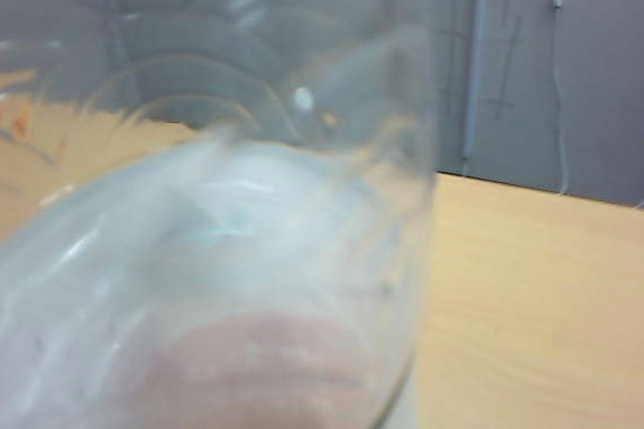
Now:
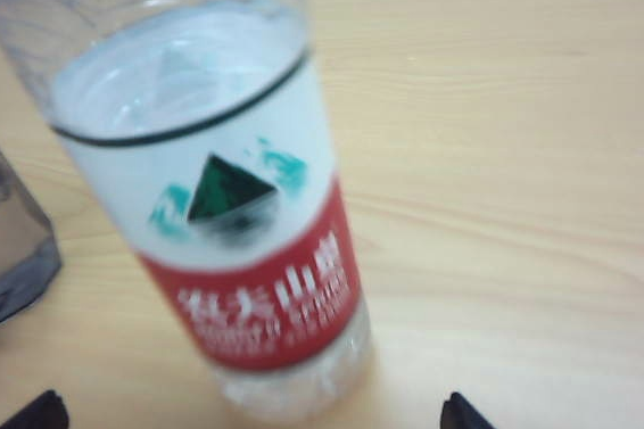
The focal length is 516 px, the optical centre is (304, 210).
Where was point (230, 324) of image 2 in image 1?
out of view
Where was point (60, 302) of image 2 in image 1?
out of view
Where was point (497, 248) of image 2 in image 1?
out of view
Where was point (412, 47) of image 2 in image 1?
[499, 317]
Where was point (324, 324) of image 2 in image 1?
out of view
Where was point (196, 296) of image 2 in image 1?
out of view
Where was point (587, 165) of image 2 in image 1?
out of view
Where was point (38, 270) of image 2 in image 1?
out of view
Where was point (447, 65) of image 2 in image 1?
[539, 360]
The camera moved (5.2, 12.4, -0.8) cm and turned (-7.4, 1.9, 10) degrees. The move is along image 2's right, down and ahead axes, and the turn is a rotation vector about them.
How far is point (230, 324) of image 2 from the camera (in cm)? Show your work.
Match in image 1: out of view, so can't triangulate
Estimated depth ~ 14.5 cm
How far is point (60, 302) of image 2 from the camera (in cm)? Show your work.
Match in image 1: out of view, so can't triangulate
Estimated depth ~ 26.2 cm
